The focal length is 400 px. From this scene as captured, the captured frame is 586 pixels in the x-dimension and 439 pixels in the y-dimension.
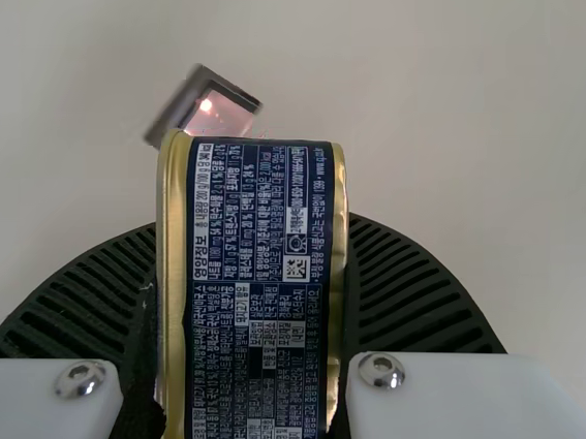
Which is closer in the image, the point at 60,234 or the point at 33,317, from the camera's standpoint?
the point at 33,317

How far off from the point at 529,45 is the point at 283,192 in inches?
10.42

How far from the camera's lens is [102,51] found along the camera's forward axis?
0.924 feet

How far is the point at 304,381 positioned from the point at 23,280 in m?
0.232

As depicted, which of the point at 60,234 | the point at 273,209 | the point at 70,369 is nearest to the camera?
the point at 70,369

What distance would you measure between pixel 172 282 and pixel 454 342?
0.065m

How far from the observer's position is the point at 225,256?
99 millimetres

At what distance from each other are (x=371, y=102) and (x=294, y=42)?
6.9 centimetres

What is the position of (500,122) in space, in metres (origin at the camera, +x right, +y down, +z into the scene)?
(0.138, -0.064, 0.268)

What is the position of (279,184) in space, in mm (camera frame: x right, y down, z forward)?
(-3, -9, 100)

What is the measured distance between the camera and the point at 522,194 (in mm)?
263

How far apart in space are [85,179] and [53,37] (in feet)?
0.364

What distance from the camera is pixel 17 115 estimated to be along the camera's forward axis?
10.80 inches

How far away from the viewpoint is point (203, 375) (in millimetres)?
101

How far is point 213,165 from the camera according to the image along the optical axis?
0.325 ft

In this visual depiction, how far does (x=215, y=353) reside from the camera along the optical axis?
3.95 inches

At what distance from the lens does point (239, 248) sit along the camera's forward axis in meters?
0.099

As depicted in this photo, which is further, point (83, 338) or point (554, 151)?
point (554, 151)

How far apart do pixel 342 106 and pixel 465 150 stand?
3.39 inches

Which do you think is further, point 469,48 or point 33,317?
point 469,48

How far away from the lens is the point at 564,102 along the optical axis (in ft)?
0.884

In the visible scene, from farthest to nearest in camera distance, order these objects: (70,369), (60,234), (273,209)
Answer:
(60,234) → (273,209) → (70,369)

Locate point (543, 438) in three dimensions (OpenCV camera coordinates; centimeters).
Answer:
(3.6, 3.1, 5.7)
